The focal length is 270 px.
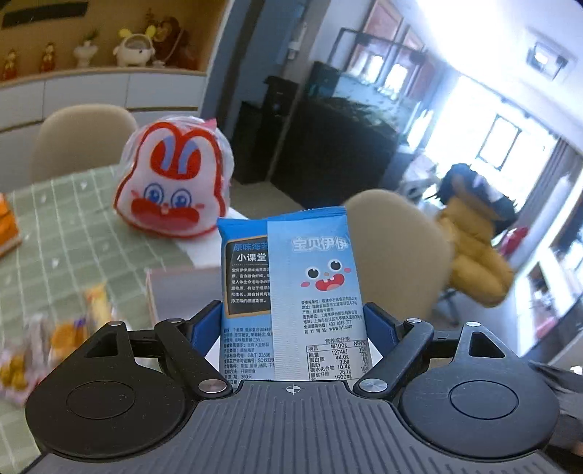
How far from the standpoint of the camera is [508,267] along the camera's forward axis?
1.55 m

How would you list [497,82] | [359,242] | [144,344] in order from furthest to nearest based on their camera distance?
[497,82], [359,242], [144,344]

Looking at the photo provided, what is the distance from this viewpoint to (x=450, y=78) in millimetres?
3149

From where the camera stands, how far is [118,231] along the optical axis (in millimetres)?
427

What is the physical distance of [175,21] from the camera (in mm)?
1048

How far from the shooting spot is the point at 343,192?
217.3 centimetres

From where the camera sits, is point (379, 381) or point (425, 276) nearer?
point (379, 381)

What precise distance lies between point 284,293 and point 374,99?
2.30 meters

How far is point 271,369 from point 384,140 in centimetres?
199.2

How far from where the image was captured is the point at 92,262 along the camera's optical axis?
0.35 metres

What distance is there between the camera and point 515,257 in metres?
3.17

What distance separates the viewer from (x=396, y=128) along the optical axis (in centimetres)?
188.1

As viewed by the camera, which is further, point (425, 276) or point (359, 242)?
point (359, 242)

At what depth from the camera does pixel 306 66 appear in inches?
79.12

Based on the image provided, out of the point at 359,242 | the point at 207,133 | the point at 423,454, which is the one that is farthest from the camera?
the point at 359,242

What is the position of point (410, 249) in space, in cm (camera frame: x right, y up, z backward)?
(31.9, -2.4, -69.0)

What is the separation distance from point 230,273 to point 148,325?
0.858 feet

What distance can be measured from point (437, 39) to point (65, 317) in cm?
457.2

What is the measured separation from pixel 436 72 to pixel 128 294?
14.285 ft

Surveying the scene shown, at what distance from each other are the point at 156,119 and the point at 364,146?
145.6cm

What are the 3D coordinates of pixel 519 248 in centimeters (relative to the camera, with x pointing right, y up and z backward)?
(349.7, -10.8, -313.6)

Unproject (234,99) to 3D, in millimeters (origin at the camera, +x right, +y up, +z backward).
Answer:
(-674, 1642, -2819)

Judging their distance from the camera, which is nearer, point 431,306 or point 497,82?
point 431,306
